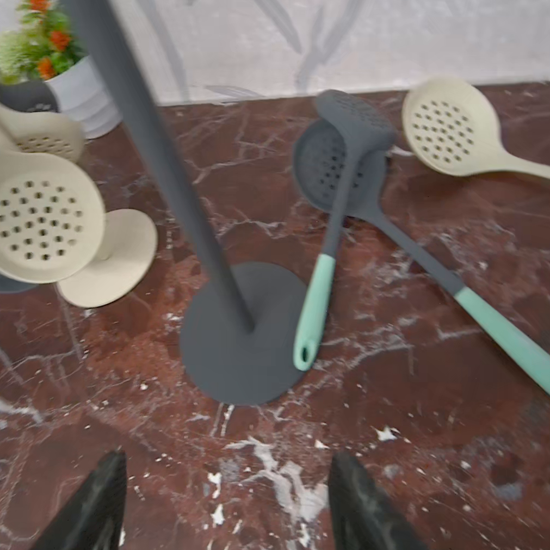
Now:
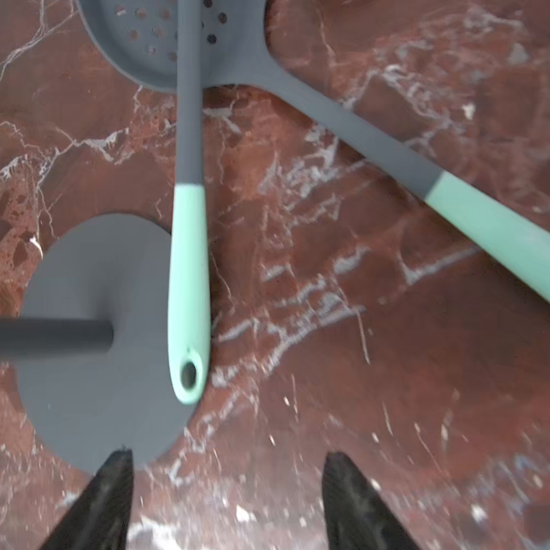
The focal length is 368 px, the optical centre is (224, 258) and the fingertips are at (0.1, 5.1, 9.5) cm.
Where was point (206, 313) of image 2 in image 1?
[322, 324]
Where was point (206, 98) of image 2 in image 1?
[343, 220]
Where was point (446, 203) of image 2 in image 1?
[466, 301]
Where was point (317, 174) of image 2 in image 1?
[396, 273]
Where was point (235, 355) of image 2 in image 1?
[331, 355]
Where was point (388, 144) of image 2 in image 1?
[440, 268]
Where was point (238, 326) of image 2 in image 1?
[335, 340]
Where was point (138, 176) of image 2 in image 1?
[286, 248]
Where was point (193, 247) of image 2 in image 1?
[324, 287]
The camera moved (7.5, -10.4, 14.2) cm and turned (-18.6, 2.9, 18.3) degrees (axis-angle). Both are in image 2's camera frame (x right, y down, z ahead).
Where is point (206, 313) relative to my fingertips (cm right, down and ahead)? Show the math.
Match in image 1: (322, 324)
Lens distortion: small
With the camera's turn undone = (322, 324) rotated by (18.6, -2.9, -18.3) degrees = (300, 174)
Parallax in y = 174 - 313 = -139 px
Pixels from centre = 174 - 258 = -84 px
Depth = (focal length * move down - pixels from centre * move ahead) / parallax = (368 * (-10.4) - (-84) * 14.2) / (-139) = (-3827.2 - (-1192.8)) / (-139) = -2634.4 / (-139) = 19.0 cm
Right of the camera = (x - centre x) * depth / focal length = (206 - 224) * 19.0 / 368 = -0.9 cm
Down from the camera = (y - centre y) * depth / focal length = (313 - 258) * 19.0 / 368 = 2.8 cm
From the fingertips = (right, down, depth) - fingertips = (-0.9, 2.8, 19.0) - (0.1, 5.1, 9.5) = (-1.0, -2.3, 9.5) cm
Is that point where the fingertips would close? no
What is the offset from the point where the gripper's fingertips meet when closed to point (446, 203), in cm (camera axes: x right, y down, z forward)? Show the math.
Match in image 1: (466, 301)
Lens distortion: small, but non-square pixels can throw off triangulation
Estimated depth ≈ 15.3 cm
Right of the camera ≈ 9.3 cm
Down from the camera ≈ -2.1 cm
From the fingertips = (right, down, depth) - fingertips = (9.3, -2.1, 15.3) - (0.1, 5.1, 9.5) = (9.2, -7.2, 5.8) cm
Is that point where the fingertips would close? no
